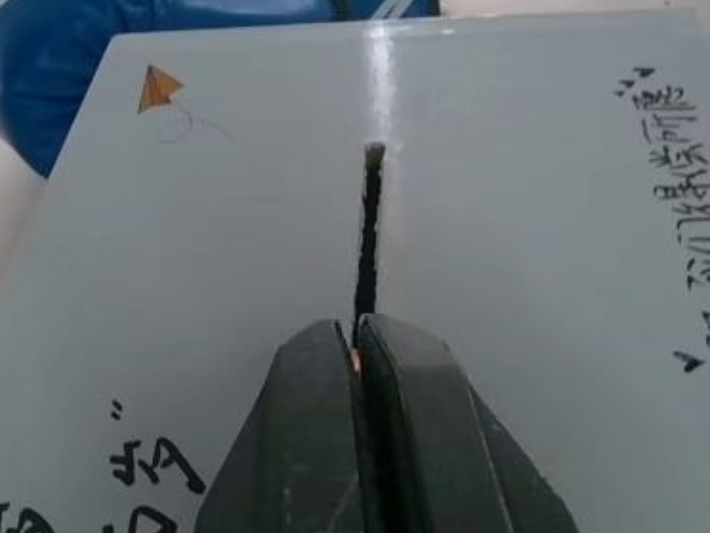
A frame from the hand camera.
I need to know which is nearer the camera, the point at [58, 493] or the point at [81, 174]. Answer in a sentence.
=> That would be the point at [58, 493].
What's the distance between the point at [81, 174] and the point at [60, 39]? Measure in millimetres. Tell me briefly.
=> Somewhere around 150mm.
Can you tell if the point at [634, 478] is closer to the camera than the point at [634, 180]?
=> yes
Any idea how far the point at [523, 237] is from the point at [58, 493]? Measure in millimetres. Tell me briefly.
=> Close to 80mm.
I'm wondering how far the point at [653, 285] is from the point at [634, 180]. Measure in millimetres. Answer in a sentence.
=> It comes to 22mm.
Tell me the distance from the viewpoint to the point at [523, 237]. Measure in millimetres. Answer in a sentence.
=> The camera is 124mm from the point at [523, 237].
